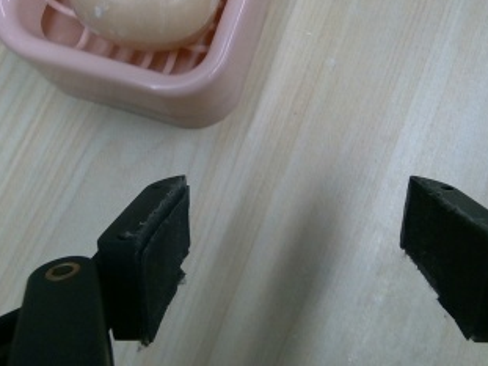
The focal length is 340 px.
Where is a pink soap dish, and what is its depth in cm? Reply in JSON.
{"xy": [178, 87], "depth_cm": 11.2}
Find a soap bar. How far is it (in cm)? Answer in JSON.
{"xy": [152, 19], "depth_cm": 11.0}
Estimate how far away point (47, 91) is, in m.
0.14
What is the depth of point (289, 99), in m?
0.14
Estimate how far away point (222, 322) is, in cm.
13.2
